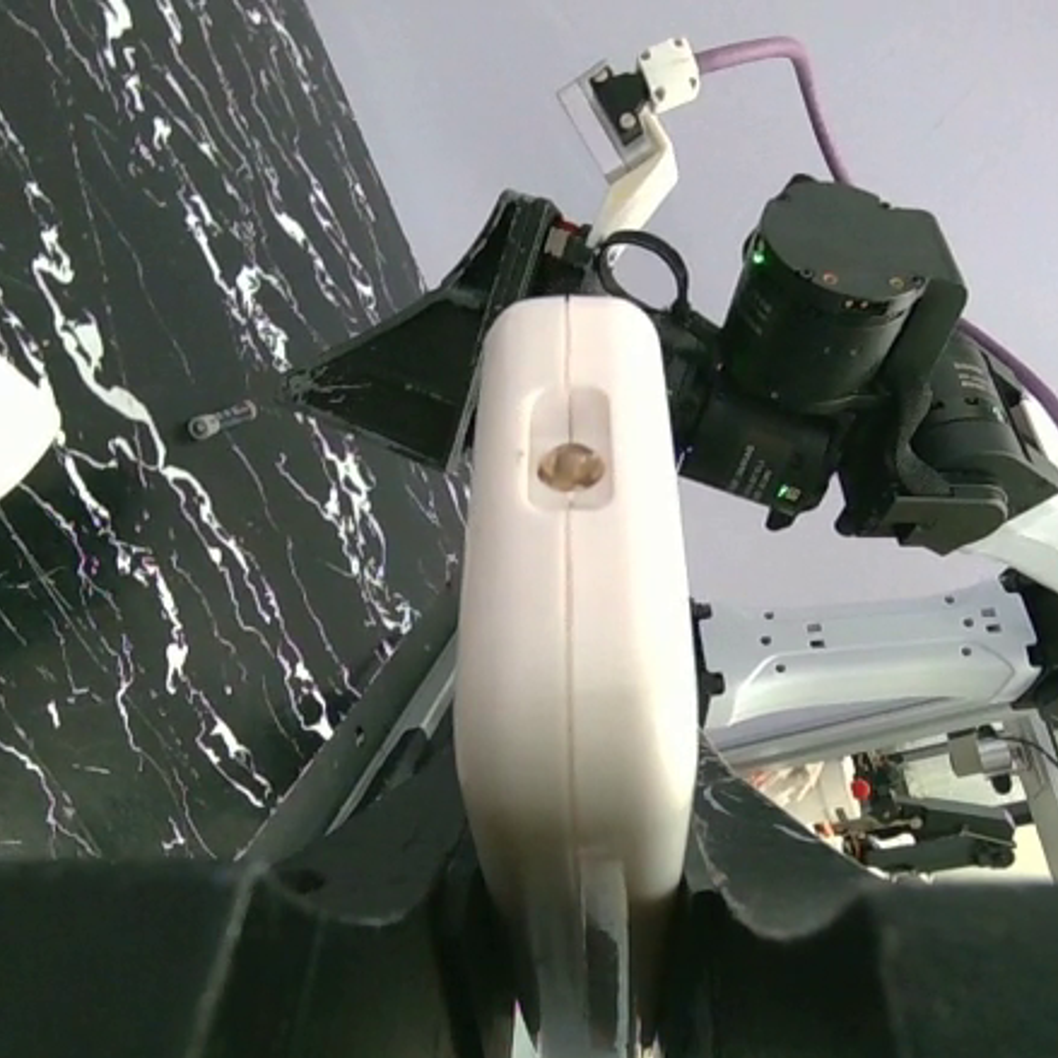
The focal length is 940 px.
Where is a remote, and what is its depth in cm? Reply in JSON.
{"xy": [574, 579], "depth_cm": 6.9}
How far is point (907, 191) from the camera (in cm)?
71.7
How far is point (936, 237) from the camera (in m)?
0.302
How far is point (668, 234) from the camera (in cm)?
75.2
